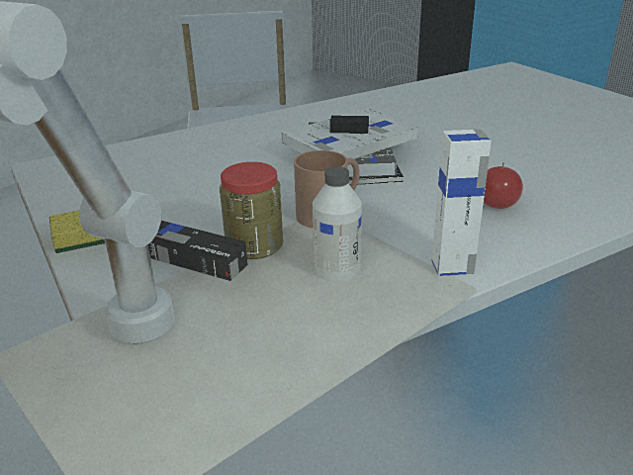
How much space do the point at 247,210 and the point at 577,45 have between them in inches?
63.33

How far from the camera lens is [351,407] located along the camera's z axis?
1.834 metres

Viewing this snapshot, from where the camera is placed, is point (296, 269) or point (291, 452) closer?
point (296, 269)

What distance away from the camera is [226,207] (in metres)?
0.830

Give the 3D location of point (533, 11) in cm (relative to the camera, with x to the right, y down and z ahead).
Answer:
(67.5, -70.2, 196.0)

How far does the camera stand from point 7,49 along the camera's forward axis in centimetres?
47.5

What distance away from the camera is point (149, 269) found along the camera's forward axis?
0.699 meters

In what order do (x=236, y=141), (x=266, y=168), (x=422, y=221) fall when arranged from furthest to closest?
(x=236, y=141) → (x=422, y=221) → (x=266, y=168)

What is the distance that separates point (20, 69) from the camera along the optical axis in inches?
19.14

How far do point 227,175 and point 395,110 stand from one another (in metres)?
0.655

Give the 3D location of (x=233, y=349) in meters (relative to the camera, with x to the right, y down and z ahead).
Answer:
(-0.092, 0.125, 0.703)

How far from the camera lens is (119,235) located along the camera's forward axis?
0.643 m

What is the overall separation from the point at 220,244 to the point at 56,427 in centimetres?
30.3

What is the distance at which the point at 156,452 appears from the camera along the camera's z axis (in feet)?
1.904

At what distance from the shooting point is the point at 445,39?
8.533 ft

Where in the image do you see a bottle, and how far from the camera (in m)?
(336, 228), 0.773 m

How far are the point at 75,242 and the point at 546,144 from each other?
2.803ft

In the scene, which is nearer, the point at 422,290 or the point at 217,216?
the point at 422,290
